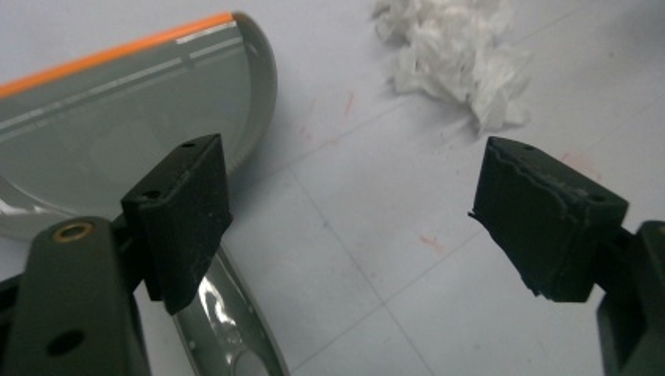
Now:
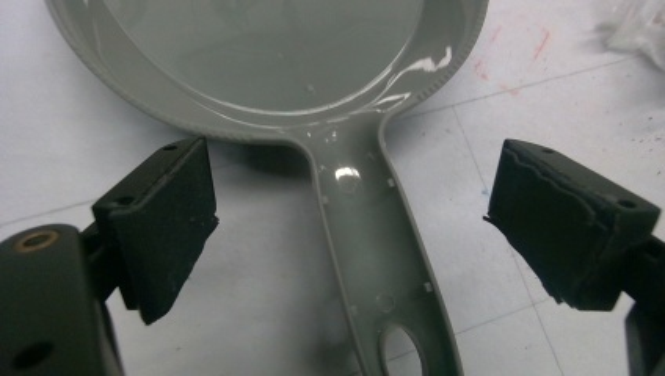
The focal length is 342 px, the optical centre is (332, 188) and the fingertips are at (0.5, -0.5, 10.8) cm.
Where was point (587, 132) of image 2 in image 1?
[397, 156]
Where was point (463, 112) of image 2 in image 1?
[297, 167]
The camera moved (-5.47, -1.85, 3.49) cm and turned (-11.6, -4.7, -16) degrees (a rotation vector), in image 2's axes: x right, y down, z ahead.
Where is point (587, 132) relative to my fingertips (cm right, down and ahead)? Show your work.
In image 1: (397, 156)
Lens distortion: small
Without the rotation = (397, 156) rotated by (11.6, 4.7, 16) degrees = (446, 108)
Disparity in x = 446 - 587 = -141 px
Pixels from centre = 446 - 332 = 114 px
Depth = (focal length * move right - pixels from centre * move ahead) / disparity = (342 * (-5.47) - 114 * 3.49) / (-141) = (-1870.74 - 397.86) / (-141) = -2268.6 / (-141) = 16.1 cm
Right of the camera = (x - centre x) * depth / focal length = (587 - 332) * 16.1 / 342 = 12.0 cm
Down from the camera = (y - centre y) * depth / focal length = (132 - 188) * 16.1 / 342 = -2.6 cm
Offset = (right, down, depth) - fingertips = (12.0, -2.6, 16.1) - (0.5, -0.5, 10.8) = (11.5, -2.1, 5.3) cm
Would closing now pinch that exact spot? no
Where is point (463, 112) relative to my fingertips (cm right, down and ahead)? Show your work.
In image 1: (297, 167)
Lens distortion: small
Without the rotation = (297, 167) rotated by (11.6, 4.7, 16) degrees = (341, 91)
Disparity in x = 341 - 463 = -122 px
Pixels from centre = 341 - 332 = 9 px
Depth = (focal length * move right - pixels from centre * move ahead) / disparity = (342 * (-5.47) - 9 * 3.49) / (-122) = (-1870.74 - 31.41) / (-122) = -1902.15 / (-122) = 15.6 cm
Right of the camera = (x - centre x) * depth / focal length = (463 - 332) * 15.6 / 342 = 6.0 cm
Down from the camera = (y - centre y) * depth / focal length = (112 - 188) * 15.6 / 342 = -3.5 cm
Offset = (right, down, depth) - fingertips = (6.0, -3.5, 15.6) - (0.5, -0.5, 10.8) = (5.5, -3.0, 4.8) cm
Would closing now pinch that exact spot? no
